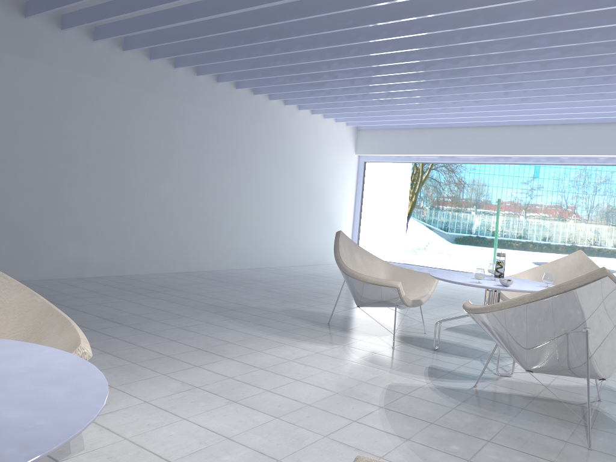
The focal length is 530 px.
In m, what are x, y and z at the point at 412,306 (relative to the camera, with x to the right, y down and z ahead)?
(0.75, 0.54, 3.82)

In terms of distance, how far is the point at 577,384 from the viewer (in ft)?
10.3

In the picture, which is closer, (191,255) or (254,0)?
(254,0)

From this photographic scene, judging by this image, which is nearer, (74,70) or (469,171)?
(74,70)

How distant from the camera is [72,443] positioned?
189cm

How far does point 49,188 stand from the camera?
526 cm

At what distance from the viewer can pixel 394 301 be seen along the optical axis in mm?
3711

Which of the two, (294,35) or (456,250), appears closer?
(294,35)

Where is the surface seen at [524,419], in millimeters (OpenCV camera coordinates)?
(1016, 883, 2499)

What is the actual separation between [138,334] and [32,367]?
8.22 ft

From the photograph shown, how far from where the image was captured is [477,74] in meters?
5.61

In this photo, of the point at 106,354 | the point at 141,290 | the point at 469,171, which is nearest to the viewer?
the point at 106,354

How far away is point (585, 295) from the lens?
2257 mm

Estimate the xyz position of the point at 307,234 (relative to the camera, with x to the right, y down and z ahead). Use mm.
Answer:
(-5, 65, 8805)

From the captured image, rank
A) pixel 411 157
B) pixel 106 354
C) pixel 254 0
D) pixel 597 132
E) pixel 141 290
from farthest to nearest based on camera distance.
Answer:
pixel 411 157
pixel 597 132
pixel 141 290
pixel 254 0
pixel 106 354

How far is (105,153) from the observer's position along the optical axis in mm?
5718

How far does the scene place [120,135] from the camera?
585 centimetres

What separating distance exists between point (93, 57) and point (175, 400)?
14.3ft

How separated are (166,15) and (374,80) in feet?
8.44

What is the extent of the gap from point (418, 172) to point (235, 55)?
607cm

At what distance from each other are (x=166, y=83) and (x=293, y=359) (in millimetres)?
4276

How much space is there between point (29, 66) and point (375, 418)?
181 inches

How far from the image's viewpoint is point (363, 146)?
968 centimetres
